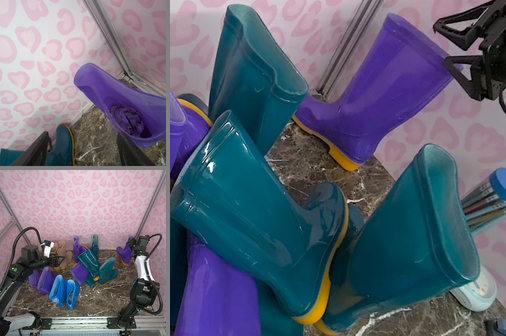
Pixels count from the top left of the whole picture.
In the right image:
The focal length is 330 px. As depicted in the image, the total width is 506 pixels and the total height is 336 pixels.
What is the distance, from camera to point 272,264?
41.4cm

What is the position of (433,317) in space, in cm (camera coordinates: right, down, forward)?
(16.1, 25.5, 65.5)

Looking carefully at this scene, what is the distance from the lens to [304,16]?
2.392 ft

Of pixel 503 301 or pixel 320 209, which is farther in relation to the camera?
pixel 503 301

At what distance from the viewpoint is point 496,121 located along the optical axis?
773mm

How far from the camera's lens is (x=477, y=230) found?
678mm

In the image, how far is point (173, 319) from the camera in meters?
0.382

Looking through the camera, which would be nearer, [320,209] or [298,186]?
[320,209]

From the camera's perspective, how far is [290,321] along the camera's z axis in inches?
18.89

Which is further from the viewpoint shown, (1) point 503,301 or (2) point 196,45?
(1) point 503,301

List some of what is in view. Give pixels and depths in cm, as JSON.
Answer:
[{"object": "lone purple boot", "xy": [369, 101], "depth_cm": 67.0}]

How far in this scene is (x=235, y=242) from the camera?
360mm

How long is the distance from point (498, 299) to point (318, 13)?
0.712 m

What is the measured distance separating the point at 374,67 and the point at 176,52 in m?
0.359

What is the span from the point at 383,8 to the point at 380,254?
61.5cm

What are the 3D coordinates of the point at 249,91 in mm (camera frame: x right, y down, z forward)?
(-114, -92, 412)

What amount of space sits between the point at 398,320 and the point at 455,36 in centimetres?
42.6

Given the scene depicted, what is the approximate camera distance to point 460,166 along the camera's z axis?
0.834 metres
